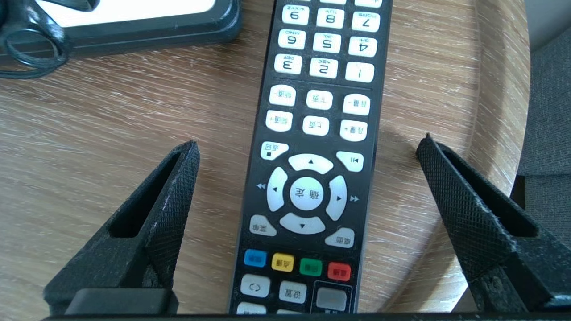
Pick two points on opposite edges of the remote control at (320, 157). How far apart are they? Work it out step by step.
Actual size ≈ 5.2 cm
Opposite edges: (251, 149), (374, 164)
Apparent size = √((374 − 251)² + (164 − 149)²) = 124 px
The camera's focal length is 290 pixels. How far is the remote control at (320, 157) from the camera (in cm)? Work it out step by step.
Depth = focal length × actual size ÷ apparent size = 290 × 5.2 ÷ 124 = 12.2 cm
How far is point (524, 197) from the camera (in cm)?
50.8
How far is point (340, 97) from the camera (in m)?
0.12
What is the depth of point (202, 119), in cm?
15.4
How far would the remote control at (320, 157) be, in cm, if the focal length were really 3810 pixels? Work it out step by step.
Depth = focal length × actual size ÷ apparent size = 3810 × 5.2 ÷ 124 = 159.8 cm
